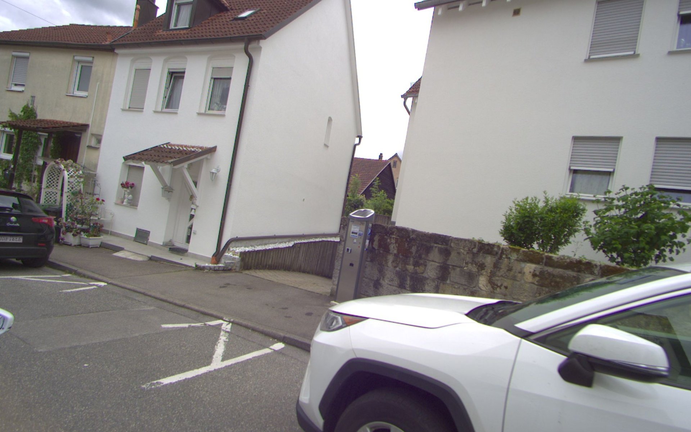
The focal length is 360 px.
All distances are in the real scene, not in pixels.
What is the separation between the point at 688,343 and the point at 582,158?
5732 mm

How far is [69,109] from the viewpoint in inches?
477

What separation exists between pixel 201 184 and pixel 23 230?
423 cm

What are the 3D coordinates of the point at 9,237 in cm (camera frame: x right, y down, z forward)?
(-550, 19, 579)

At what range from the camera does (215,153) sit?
9653mm

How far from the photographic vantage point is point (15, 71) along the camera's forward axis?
1293cm

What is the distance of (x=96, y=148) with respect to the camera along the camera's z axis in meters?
11.6

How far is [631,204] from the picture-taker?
534cm

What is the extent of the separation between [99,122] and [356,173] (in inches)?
835

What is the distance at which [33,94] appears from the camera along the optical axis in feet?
41.0

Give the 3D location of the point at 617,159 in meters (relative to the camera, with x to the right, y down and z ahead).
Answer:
(5.25, -1.24, 6.89)

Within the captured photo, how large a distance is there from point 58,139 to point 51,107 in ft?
3.71

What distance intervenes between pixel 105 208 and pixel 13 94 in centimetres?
597

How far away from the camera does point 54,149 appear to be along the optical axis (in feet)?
41.0

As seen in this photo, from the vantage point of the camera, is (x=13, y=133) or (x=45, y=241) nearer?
(x=45, y=241)

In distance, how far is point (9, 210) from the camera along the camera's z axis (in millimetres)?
6184

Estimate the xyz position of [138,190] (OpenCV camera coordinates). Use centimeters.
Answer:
(-659, -105, 1119)

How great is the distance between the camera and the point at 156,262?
8743mm

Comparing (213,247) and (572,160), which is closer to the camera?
(572,160)

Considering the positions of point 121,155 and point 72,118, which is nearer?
point 121,155

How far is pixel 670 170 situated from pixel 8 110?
19476 mm

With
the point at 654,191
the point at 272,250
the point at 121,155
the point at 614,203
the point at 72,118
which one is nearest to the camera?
the point at 654,191

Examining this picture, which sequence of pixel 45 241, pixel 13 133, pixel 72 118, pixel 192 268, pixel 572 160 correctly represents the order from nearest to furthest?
pixel 45 241
pixel 572 160
pixel 192 268
pixel 72 118
pixel 13 133
